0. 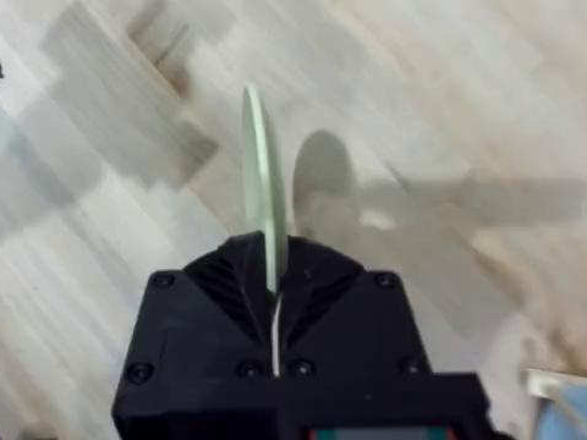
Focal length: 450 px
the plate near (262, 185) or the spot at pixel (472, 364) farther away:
the spot at pixel (472, 364)
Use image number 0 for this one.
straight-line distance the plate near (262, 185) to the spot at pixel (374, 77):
22 cm
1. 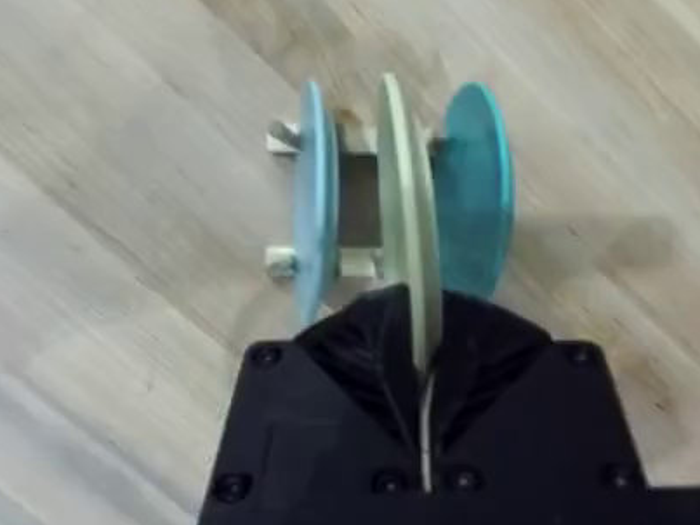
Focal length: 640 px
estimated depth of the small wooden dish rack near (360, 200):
37 cm
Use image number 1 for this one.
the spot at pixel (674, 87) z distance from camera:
35 cm
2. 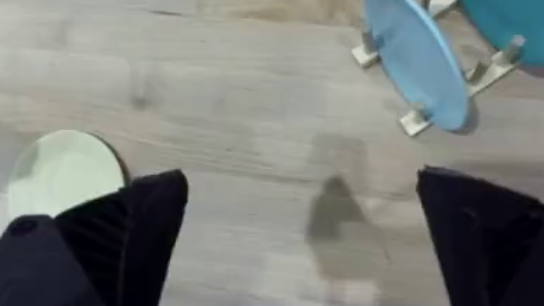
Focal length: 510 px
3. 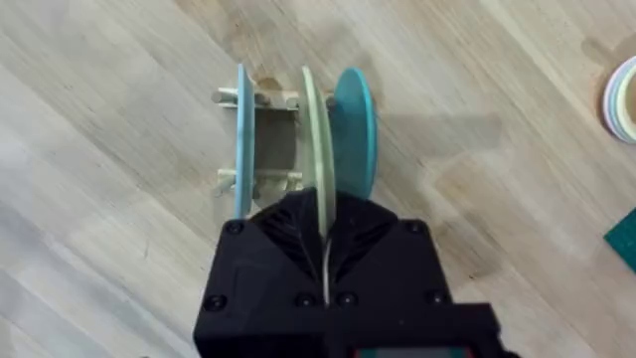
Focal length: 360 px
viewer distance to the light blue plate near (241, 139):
20 cm
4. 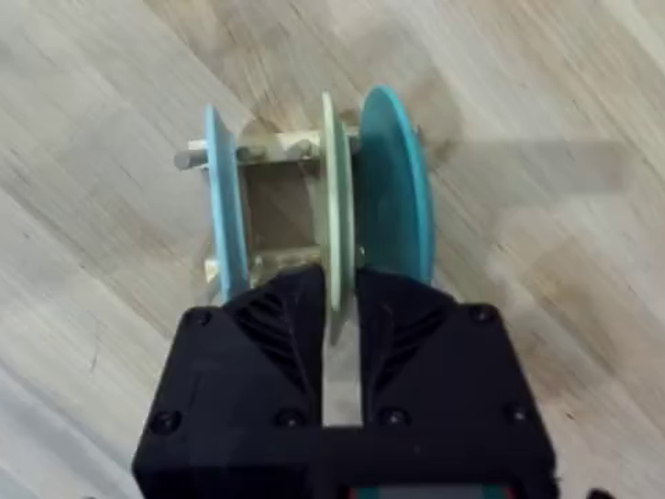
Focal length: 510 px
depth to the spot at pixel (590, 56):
28 cm
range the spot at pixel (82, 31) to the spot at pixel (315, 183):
15 cm
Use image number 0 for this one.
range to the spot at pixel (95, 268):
41 cm
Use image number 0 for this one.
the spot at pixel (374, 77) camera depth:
35 cm
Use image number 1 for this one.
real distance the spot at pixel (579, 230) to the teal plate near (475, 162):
11 cm
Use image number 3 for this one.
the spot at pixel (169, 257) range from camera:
33 cm
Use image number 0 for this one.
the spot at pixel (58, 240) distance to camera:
41 cm
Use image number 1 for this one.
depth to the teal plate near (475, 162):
29 cm
